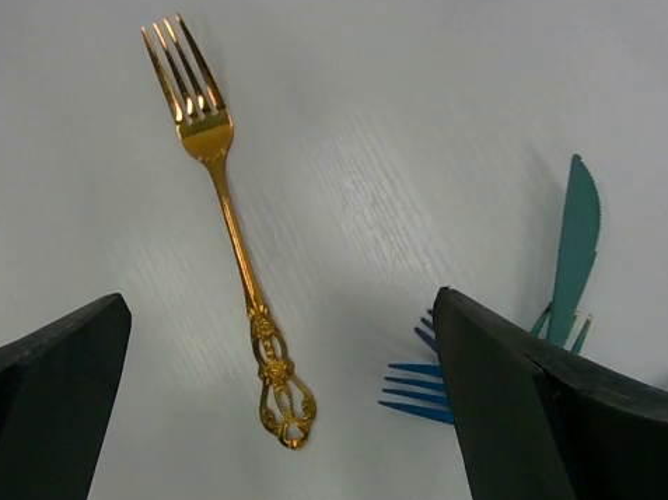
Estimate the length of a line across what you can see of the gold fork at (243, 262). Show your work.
Real size ≈ 21.3 cm
Opposite edges: (170, 22), (300, 447)
Size in the image = √((300 − 170)² + (447 − 22)²) = 444 px
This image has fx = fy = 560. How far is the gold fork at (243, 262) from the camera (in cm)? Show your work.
Distance = focal length × real size / size in the image = 560 × 21.3 / 444 = 26.9 cm
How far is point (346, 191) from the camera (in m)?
0.254
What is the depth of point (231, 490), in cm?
24.4
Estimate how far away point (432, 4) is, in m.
0.261
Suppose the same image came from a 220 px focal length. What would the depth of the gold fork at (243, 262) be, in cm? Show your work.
Distance = focal length × real size / size in the image = 220 × 21.3 / 444 = 10.6 cm
